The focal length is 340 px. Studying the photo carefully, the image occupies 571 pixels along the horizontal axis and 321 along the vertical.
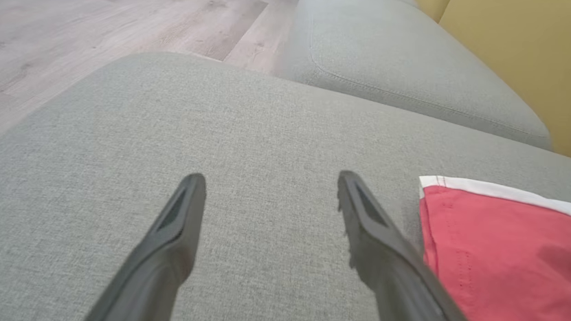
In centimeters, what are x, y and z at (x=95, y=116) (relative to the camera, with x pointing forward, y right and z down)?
(30.2, -17.6, -4.1)

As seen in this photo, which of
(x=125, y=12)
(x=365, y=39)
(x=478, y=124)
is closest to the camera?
(x=478, y=124)

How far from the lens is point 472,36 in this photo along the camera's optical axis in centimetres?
122.8

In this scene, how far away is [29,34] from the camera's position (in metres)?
1.122

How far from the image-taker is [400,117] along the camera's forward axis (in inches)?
17.90

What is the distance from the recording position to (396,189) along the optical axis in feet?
1.000

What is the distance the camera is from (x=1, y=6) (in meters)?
1.233

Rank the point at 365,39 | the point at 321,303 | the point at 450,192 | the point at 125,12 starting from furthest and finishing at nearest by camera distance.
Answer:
the point at 125,12, the point at 365,39, the point at 450,192, the point at 321,303

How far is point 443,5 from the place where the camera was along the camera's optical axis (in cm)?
158.6

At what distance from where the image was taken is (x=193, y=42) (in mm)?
1436

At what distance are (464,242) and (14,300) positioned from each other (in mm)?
265

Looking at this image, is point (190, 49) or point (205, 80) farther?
point (190, 49)

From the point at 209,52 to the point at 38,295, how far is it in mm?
1351

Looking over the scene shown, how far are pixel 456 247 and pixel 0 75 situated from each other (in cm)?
119.2

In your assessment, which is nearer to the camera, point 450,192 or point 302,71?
point 450,192

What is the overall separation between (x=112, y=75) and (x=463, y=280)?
0.390 metres

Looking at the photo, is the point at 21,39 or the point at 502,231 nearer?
the point at 502,231

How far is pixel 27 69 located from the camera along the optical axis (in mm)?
955

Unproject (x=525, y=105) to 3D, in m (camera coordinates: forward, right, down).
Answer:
(0.772, 0.545, -0.125)

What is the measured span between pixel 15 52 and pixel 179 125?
108.7 centimetres

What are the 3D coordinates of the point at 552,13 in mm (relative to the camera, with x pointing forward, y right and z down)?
(863, 691, -380)

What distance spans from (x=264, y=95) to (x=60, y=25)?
127.6 cm

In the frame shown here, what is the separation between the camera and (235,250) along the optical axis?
0.218 metres
